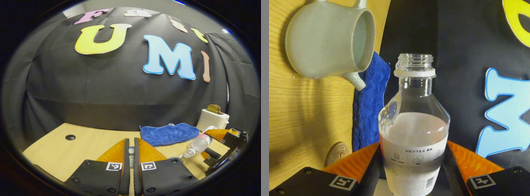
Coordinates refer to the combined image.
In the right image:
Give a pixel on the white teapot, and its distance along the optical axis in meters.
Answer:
(326, 37), 0.091 meters

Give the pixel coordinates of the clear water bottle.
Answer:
(414, 130)

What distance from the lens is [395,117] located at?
0.338 ft

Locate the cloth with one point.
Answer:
[368,103]

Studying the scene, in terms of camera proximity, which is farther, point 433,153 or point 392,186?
point 392,186

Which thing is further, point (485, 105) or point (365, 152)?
point (485, 105)

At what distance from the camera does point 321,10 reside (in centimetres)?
8.4

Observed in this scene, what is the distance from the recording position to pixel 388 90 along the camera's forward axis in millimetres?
436

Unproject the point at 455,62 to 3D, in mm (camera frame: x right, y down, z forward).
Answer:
(168, -118, 400)

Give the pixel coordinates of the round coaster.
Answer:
[339, 153]

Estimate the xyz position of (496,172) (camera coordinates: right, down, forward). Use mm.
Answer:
(60, 59, 66)

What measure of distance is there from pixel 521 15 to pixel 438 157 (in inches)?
26.58

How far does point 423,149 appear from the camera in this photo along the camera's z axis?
0.096 meters

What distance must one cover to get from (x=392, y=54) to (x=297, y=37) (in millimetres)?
356

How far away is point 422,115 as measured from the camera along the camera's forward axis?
100 mm

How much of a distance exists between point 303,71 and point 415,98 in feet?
0.343

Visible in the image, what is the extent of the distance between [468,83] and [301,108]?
0.424 metres

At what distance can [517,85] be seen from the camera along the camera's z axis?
393 mm

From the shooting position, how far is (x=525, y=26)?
0.345m

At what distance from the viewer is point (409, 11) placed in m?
0.403

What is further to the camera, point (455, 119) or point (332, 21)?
point (455, 119)
